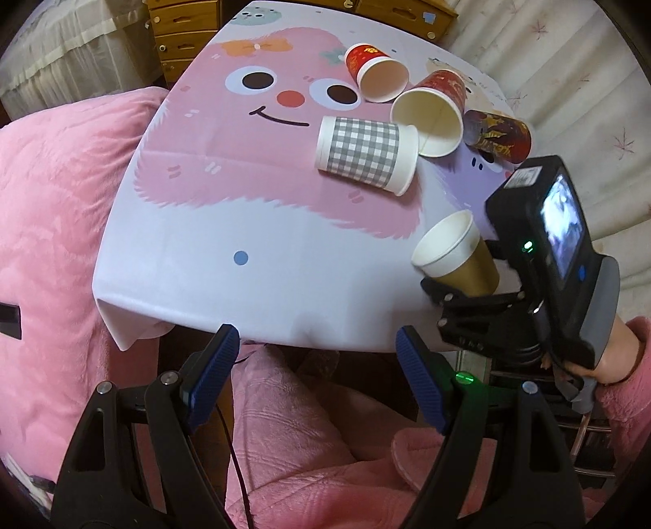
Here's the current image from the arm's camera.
Locate the dark patterned cup and estimate the distance from the camera (inches). Answer: (498, 136), 11.4 inches
If I'm looking through this camera, how far away is the spot at (363, 289)? Reply in plain English. Answer: 10.2 inches or so.
Point to a grey checked cup. Answer: (366, 150)
Estimate depth: the spot at (111, 302). Reply in plain English. Answer: That's 7.9 inches.
Locate the cartoon-face cloth and estimate the distance from the camera (inches). Answer: (243, 203), 10.0 inches
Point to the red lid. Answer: The camera can't see the red lid from here.
